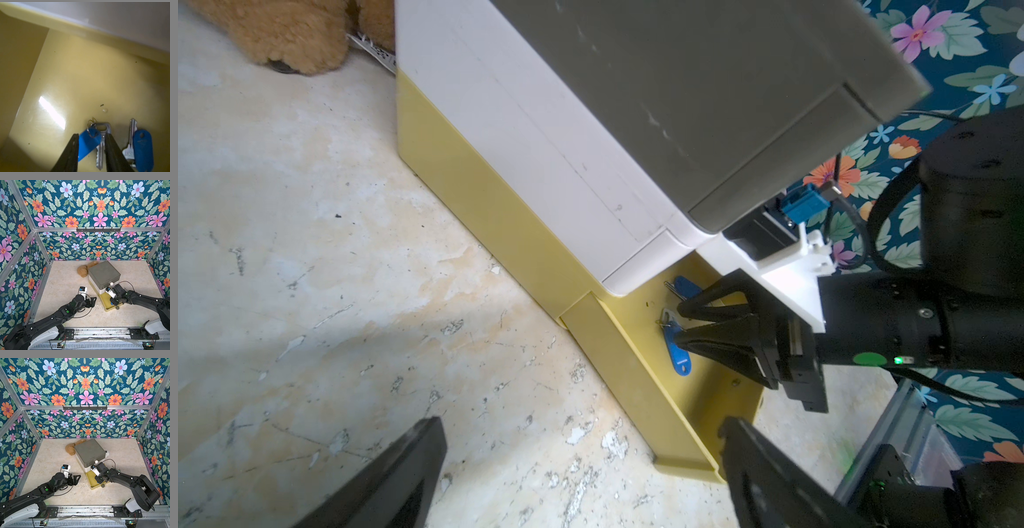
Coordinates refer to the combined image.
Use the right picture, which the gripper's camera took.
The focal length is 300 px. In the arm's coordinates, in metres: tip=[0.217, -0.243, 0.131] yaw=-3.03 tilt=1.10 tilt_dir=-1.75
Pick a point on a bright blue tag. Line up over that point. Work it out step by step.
Bright blue tag: pixel (679, 358)
Spot straight below the gripper: (496, 447)
Error right in the image ≈ 0.153 m
Error up in the image ≈ 0.067 m
Image right, in the arm's axes = (cos(yaw), sin(yaw)) = (cos(-3.03), sin(-3.03)) = (-0.994, -0.111)
Image up, in the arm's axes = (-sin(yaw), cos(yaw)) = (0.111, -0.994)
Move = error right × image right + error up × image up = 0.153 × (-0.994, -0.111) + 0.067 × (0.111, -0.994) = (-0.145, -0.084) m
New position = tip + move = (0.217, -0.243) + (-0.145, -0.084) = (0.072, -0.327) m
Length of the move = √((-0.145)² + (-0.084)²) = 0.168 m
Lined up to begin with (within 0.02 m)? 0.168 ≥ 0.02, so no
